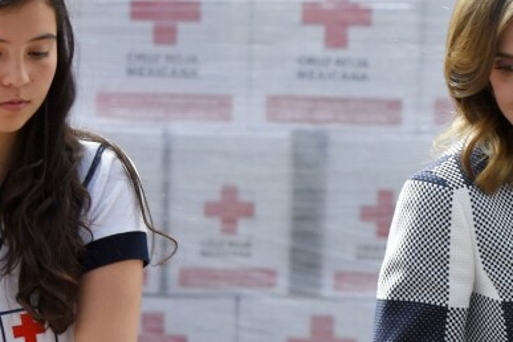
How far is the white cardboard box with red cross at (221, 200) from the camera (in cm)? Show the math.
Endpoints: (228, 127), (228, 291)
Physical span ≈ 34.4 cm
Span in pixels = 291 − 127 = 164 px
Focal length ≈ 3240 px
Distance from the camera = focal length × physical span / span in pixels = 3240 × 34.4 / 164 = 679.6 cm
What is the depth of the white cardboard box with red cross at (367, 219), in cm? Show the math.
Endpoints: (379, 130), (372, 296)
Physical span ≈ 34.8 cm
Span in pixels = √((379 − 372)² + (296 − 130)²) = 166 px
Distance from the camera = focal length × physical span / span in pixels = 3240 × 34.8 / 166 = 679.2 cm
